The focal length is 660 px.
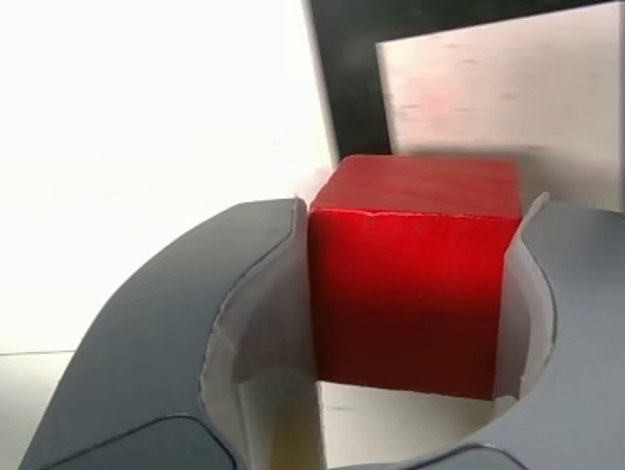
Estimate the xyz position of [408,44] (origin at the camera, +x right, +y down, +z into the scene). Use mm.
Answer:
(26, -51, 180)

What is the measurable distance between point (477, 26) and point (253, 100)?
6.5 cm

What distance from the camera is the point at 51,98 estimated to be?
0.207 metres

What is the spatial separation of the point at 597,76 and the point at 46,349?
213mm

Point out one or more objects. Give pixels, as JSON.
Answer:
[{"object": "red cube", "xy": [405, 285]}]

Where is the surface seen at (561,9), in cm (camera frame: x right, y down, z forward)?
(6.3, -5.7, 16.9)

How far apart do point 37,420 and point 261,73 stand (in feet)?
0.585

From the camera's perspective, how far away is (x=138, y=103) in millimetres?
202

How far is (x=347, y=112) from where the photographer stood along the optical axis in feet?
0.626

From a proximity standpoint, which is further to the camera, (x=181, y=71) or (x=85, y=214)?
(x=85, y=214)

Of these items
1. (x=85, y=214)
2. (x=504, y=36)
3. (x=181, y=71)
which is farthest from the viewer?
(x=85, y=214)

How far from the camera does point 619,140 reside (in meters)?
0.180

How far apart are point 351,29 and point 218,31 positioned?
0.124ft

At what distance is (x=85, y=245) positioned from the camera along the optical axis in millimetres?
228

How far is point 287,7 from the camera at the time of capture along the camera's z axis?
0.598 feet

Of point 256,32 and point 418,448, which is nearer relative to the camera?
point 256,32

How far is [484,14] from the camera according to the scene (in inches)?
6.82

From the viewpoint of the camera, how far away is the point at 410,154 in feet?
0.631
